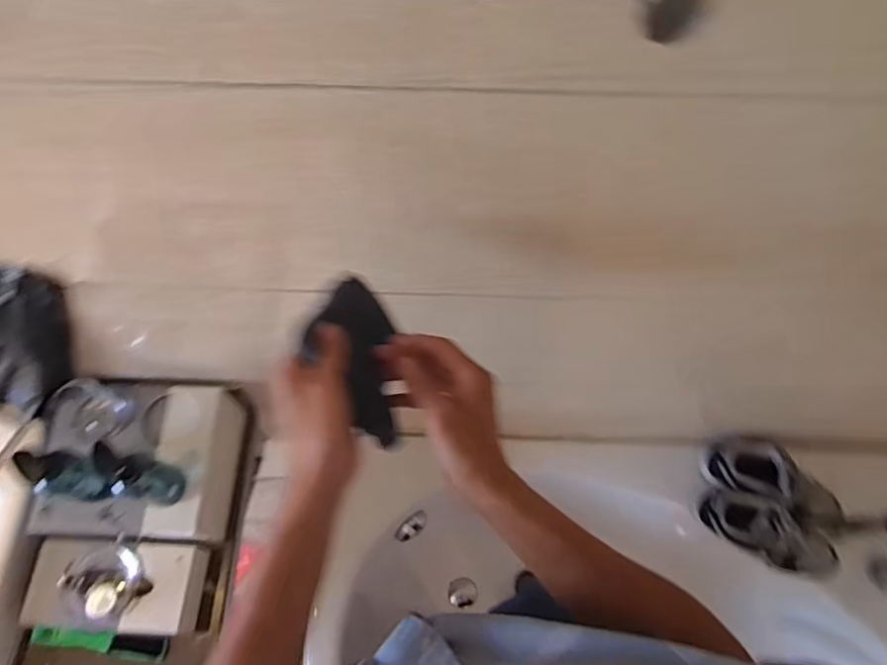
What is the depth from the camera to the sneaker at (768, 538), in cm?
109.5
